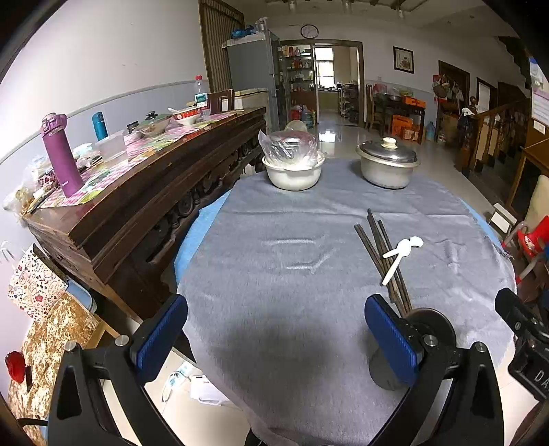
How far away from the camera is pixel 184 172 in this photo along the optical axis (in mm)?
449

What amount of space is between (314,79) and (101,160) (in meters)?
4.50

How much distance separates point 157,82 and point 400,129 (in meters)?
4.05

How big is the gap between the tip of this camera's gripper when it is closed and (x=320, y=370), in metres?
0.19

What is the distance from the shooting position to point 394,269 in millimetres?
337

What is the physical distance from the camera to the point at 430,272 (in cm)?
32.3

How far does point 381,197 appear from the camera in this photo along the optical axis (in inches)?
21.03

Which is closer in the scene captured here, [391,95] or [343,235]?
[343,235]

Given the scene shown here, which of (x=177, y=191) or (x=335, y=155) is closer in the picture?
(x=177, y=191)

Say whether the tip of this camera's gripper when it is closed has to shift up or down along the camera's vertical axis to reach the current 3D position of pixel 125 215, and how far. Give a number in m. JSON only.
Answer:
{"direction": "up", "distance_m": 0.069}

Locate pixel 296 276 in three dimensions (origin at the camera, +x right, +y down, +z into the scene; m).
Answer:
(0.040, 0.071, 0.362)

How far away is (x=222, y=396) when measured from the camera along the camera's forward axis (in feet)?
1.68

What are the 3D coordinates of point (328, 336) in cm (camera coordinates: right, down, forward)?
(7.8, 14.4, 27.0)

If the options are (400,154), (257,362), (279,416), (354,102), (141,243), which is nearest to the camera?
(279,416)

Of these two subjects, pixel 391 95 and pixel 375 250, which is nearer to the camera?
pixel 375 250

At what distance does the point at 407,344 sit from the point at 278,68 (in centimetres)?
346.7

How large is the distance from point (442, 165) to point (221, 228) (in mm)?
3307

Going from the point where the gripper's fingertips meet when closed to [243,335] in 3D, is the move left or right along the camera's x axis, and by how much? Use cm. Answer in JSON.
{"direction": "left", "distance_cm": 4.5}

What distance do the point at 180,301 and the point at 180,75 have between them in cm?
226.8

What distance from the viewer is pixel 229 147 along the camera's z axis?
0.64 metres

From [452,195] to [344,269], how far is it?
0.56m

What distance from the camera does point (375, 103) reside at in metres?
3.24

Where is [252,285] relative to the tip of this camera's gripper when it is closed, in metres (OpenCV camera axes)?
(-0.037, 0.051, 0.223)

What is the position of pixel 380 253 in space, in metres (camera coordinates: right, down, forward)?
(0.210, 0.035, 0.378)

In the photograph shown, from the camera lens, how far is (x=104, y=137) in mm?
703

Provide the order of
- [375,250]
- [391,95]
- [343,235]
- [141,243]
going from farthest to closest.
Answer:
[391,95]
[343,235]
[375,250]
[141,243]

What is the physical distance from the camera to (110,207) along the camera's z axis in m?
0.26
